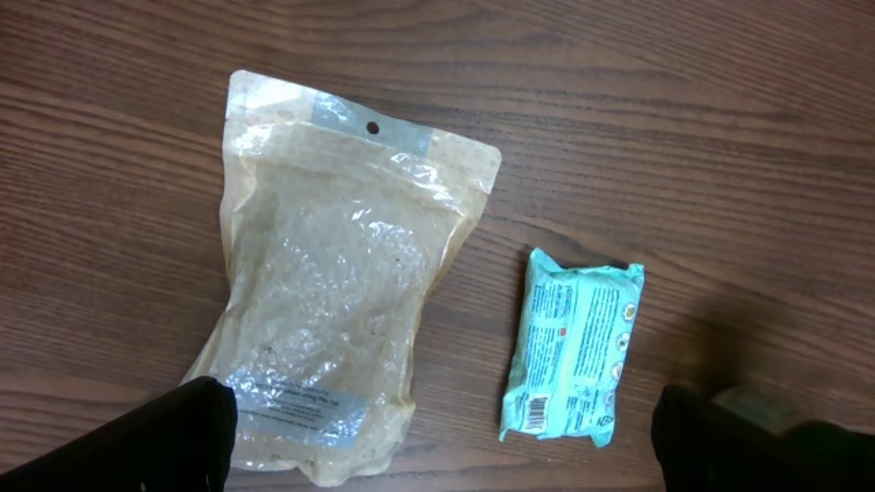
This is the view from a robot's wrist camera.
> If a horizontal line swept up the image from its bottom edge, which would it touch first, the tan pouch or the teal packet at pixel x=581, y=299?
the teal packet
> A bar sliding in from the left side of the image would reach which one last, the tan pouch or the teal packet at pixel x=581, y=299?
the teal packet
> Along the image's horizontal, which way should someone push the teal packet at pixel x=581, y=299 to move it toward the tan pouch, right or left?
left
